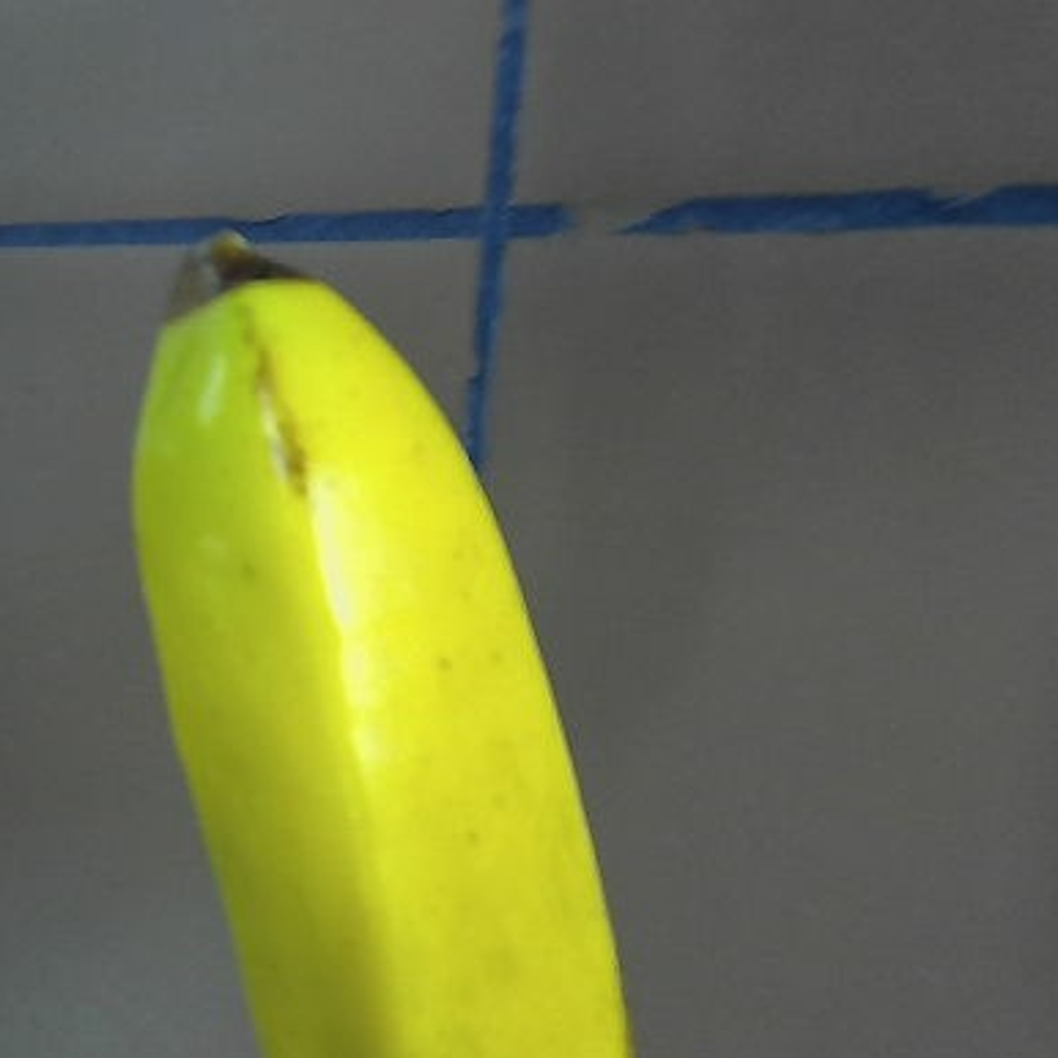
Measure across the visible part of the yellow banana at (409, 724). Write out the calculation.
True size: about 4.1 cm
Endpoints: (190, 783), (550, 688)
Apparent size = sqrt((550 - 190)^2 + (783 - 688)^2) = 372 px
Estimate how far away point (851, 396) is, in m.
0.329
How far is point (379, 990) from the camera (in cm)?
12.6
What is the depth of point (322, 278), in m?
0.431
